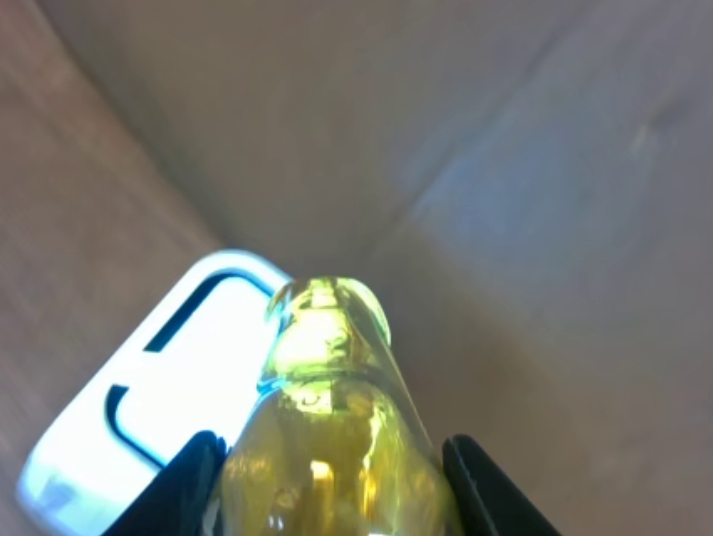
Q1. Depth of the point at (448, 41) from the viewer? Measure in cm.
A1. 21.2 centimeters.

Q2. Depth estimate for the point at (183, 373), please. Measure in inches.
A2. 8.5 inches.

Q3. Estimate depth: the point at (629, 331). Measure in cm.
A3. 20.9 centimeters.

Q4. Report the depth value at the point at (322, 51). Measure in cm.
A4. 25.5 centimeters.

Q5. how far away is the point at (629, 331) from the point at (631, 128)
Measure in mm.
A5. 77 millimeters.

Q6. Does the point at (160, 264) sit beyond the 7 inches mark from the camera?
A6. Yes.

